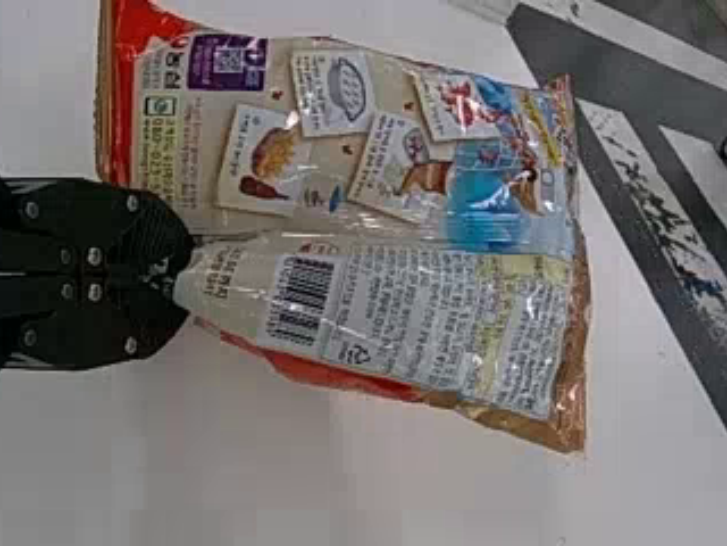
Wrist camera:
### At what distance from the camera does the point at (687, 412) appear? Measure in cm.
Around 39.1 centimeters

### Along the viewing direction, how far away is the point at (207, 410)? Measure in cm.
Around 22.6 centimeters

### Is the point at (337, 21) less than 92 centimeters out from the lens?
Yes

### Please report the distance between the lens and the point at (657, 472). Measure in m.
Around 0.341 meters

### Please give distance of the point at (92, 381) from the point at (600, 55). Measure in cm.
Around 363.4 centimeters

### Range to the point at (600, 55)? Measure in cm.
Around 314.1 centimeters

